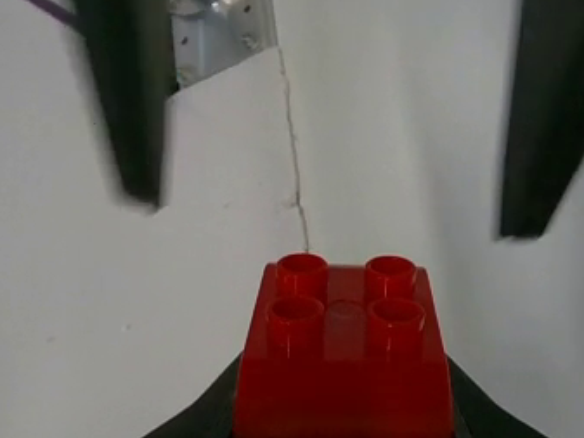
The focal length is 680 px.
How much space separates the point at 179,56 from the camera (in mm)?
551

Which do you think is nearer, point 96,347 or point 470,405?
point 470,405

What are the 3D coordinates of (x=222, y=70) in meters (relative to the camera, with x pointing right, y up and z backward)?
(-0.051, 0.111, -0.528)

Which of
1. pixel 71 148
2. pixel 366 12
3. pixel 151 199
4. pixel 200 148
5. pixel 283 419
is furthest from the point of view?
pixel 71 148

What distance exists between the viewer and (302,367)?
4.05 inches

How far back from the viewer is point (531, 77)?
0.374ft

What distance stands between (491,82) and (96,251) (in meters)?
0.323

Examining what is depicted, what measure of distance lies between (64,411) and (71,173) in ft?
0.639

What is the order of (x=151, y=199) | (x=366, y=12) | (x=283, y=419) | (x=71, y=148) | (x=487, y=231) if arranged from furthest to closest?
(x=71, y=148) > (x=366, y=12) > (x=487, y=231) > (x=151, y=199) > (x=283, y=419)

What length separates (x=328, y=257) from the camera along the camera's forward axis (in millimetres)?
437

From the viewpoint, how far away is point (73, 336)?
1.749 feet

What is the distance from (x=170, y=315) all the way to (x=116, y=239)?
0.086m

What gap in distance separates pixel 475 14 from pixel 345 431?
1.268ft

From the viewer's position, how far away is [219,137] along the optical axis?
50.9cm

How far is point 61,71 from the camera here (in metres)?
0.624

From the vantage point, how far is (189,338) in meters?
0.472

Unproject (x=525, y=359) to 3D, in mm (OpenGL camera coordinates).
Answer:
(125, -75, -352)

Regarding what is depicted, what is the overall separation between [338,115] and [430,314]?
0.357m

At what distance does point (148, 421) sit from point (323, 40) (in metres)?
0.292

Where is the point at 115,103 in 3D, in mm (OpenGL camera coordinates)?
(-26, 17, -105)

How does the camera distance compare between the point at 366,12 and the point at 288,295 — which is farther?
the point at 366,12

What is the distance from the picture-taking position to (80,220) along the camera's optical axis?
1.854 feet

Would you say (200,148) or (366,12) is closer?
(366,12)
